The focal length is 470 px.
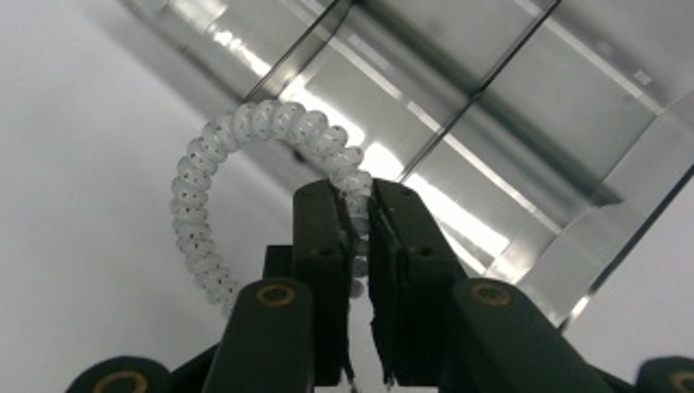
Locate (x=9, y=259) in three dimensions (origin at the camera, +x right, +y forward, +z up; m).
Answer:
(-0.134, 0.176, -0.025)

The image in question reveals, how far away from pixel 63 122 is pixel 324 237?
15.1 centimetres

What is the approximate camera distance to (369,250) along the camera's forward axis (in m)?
0.10

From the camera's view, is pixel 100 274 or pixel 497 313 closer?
pixel 497 313

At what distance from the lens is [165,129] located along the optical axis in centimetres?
18.3

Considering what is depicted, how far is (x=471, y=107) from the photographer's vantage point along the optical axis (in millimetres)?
185

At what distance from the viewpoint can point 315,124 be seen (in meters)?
0.11

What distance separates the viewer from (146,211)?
18.1cm

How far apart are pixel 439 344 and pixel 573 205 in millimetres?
130

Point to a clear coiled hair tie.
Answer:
(226, 187)

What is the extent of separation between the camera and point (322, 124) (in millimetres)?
107

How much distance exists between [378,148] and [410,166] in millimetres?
14

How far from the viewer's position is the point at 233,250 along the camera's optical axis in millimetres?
181

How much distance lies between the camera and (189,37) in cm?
18.5

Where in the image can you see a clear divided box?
(460, 72)

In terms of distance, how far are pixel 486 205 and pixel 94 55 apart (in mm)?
167

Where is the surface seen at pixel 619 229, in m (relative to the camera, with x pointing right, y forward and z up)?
(0.086, 0.156, -0.010)

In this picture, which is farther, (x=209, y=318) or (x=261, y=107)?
(x=209, y=318)
